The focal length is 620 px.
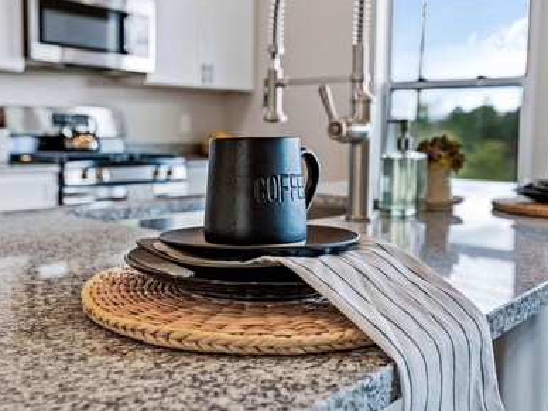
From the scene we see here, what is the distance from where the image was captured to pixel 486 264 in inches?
34.6

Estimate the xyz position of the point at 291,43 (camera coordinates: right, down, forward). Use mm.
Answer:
(118, -1112, 4272)

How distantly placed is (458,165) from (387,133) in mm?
2344

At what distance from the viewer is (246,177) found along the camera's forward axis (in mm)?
601

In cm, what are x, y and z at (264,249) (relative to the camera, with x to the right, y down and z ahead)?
(-1, 4, 60)

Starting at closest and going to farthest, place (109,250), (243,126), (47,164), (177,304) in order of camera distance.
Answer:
1. (177,304)
2. (109,250)
3. (47,164)
4. (243,126)

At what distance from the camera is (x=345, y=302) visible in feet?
1.73

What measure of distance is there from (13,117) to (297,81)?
244cm

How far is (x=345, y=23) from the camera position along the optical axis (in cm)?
401

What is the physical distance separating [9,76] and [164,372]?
3435 millimetres

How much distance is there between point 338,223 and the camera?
1237 mm

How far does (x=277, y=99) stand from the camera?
1397 mm

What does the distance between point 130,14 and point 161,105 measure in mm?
867

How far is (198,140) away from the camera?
15.1 feet

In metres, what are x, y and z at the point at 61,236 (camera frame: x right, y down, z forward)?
(-0.36, 0.05, 1.04)

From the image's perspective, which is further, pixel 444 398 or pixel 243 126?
pixel 243 126

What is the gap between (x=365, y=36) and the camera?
4.23 feet

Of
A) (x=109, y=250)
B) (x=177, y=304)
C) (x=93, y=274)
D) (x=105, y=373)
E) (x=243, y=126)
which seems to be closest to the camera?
(x=105, y=373)

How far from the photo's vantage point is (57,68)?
3558mm

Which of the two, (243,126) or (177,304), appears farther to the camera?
(243,126)

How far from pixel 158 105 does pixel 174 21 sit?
2.11 feet

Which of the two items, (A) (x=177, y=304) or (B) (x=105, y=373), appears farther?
(A) (x=177, y=304)

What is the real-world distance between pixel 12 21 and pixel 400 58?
2301 millimetres
